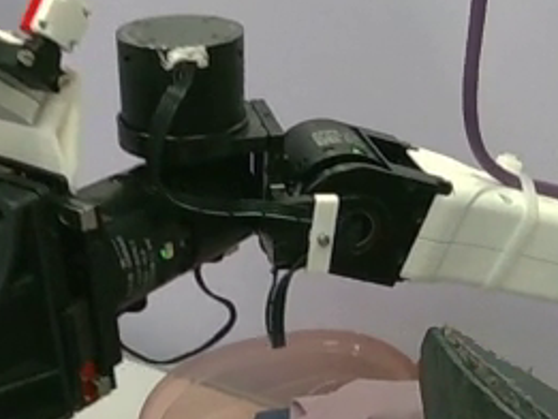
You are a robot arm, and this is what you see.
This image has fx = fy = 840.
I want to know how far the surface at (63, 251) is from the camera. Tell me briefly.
Roughly 0.317 m from the viewpoint.
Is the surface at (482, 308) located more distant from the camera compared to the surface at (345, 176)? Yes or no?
yes
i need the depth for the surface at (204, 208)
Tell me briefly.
0.374 m or so.
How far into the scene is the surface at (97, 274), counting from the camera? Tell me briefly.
Maybe 0.325 m.
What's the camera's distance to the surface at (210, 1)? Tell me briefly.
Roughly 0.933 m from the viewpoint.
